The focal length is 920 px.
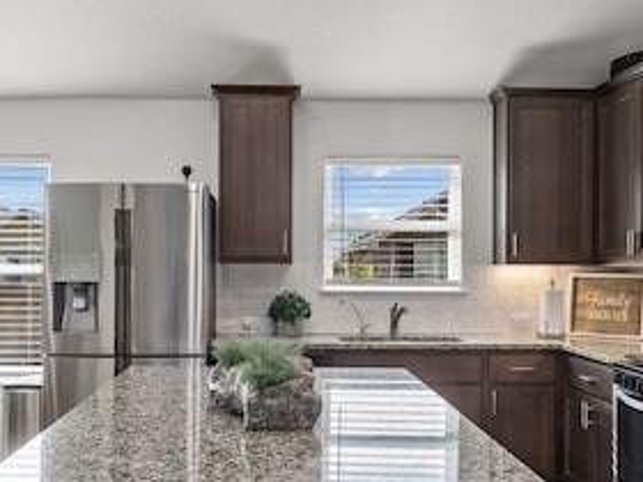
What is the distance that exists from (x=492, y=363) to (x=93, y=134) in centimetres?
284

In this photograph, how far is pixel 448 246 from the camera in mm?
5986

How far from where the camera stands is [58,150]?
5.80 metres

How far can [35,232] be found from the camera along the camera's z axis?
19.1ft

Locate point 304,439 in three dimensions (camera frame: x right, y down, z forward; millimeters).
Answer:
(-45, 504, 2314)

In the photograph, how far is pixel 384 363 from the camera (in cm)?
521

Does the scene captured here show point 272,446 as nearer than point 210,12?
Yes

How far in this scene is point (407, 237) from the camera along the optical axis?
598cm

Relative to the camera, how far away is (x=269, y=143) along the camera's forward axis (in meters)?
5.55

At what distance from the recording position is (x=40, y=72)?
5.51 metres

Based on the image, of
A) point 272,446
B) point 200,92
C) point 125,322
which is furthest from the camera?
point 200,92

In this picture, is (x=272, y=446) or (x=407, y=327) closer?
(x=272, y=446)

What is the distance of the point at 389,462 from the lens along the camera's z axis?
2036 mm

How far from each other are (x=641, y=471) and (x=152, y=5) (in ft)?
11.1

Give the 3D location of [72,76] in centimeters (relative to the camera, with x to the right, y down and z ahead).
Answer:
(-152, -100, 557)

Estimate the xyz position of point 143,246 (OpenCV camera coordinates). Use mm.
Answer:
(-951, 32, 4867)

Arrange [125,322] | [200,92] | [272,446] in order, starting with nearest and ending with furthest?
[272,446] < [125,322] < [200,92]

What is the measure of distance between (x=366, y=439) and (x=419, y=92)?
3.84m

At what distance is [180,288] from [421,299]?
1.73m

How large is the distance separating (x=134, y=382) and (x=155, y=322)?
1.44m

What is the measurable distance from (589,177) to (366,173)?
1.36 metres

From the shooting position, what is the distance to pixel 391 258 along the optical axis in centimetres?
596
